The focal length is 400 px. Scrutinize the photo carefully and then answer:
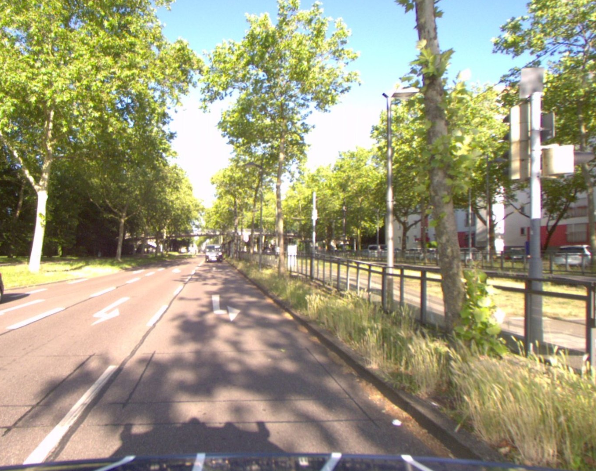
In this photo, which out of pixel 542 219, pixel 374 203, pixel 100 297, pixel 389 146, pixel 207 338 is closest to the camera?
pixel 542 219

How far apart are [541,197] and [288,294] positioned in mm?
5676

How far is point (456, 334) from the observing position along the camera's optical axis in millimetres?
4609

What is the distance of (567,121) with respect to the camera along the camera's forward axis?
24.7 metres

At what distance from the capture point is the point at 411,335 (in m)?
6.96

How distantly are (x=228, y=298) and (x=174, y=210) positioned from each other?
3926 centimetres

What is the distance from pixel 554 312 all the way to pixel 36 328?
9.02 meters

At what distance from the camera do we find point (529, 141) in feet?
21.9

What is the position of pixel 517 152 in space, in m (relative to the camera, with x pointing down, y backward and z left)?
(-1.18, -6.77, -2.94)

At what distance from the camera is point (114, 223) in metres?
59.6

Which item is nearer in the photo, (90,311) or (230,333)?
(230,333)

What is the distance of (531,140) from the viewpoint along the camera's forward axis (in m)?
6.66

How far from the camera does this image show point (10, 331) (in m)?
7.45

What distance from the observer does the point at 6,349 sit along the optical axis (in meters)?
6.10

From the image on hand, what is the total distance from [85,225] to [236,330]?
52.1m

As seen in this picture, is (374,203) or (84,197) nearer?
(84,197)

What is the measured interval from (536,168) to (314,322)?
4.08 meters

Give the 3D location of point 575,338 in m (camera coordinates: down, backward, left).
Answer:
(1.72, -7.79, -4.28)

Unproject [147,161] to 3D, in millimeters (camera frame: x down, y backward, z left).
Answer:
(-4461, -22669, 9212)

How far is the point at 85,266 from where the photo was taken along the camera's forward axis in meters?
27.3

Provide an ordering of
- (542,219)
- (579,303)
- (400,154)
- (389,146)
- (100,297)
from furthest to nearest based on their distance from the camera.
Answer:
(400,154), (100,297), (389,146), (542,219), (579,303)

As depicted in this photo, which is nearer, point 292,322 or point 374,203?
point 292,322

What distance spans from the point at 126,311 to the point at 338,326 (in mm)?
6410
